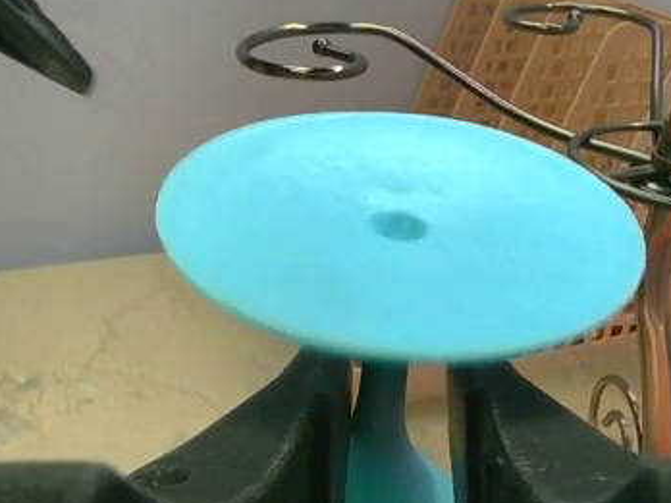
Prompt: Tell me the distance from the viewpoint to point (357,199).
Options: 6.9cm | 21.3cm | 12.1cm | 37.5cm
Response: 12.1cm

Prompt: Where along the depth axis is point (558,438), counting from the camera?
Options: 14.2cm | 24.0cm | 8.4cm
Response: 8.4cm

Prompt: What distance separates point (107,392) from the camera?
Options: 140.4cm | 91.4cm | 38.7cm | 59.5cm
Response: 59.5cm

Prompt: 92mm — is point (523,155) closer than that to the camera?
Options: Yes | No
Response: No

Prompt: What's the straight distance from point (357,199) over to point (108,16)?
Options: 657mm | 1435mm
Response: 657mm

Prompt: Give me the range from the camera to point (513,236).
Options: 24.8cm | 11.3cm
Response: 11.3cm

